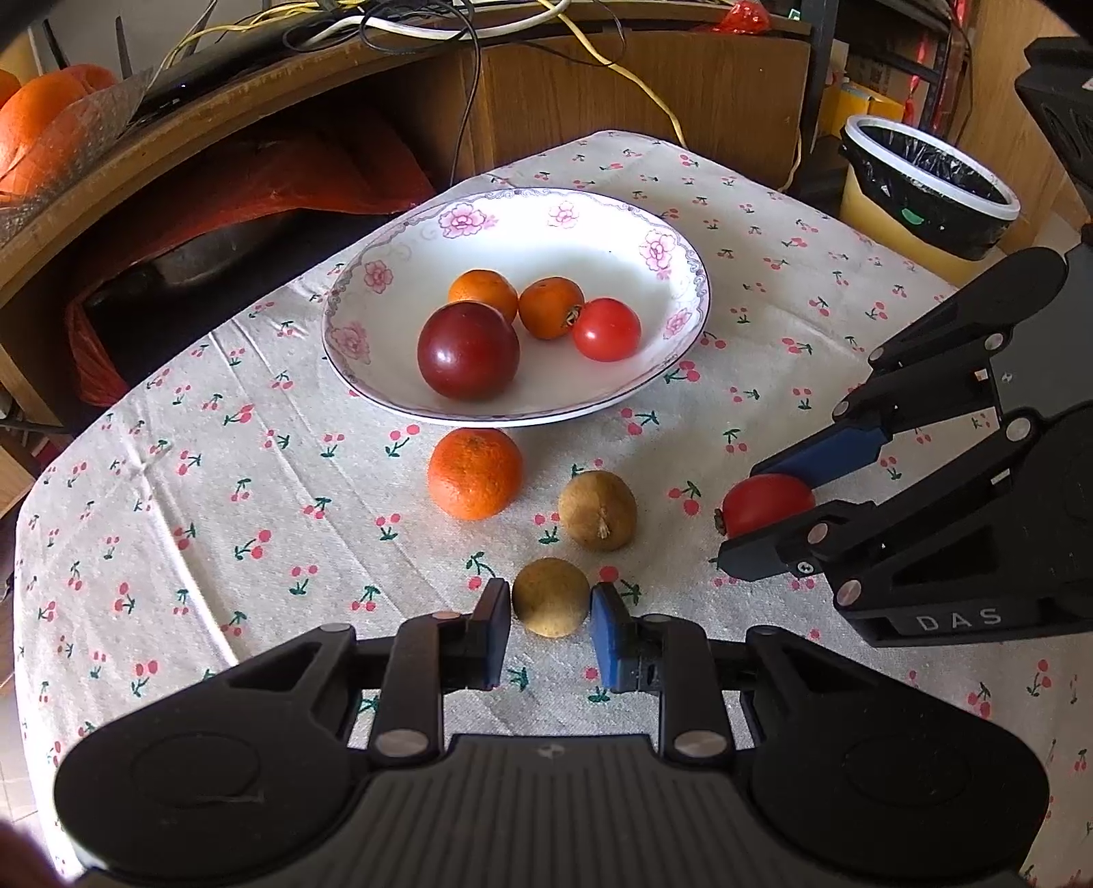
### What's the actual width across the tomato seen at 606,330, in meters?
0.030 m

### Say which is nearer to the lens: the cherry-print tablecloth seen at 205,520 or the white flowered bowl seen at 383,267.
the cherry-print tablecloth

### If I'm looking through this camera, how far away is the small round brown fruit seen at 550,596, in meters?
0.149 m

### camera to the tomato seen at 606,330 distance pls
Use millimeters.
203 mm

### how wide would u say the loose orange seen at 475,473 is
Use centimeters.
3.4 cm

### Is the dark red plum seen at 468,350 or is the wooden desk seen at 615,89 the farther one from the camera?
the wooden desk

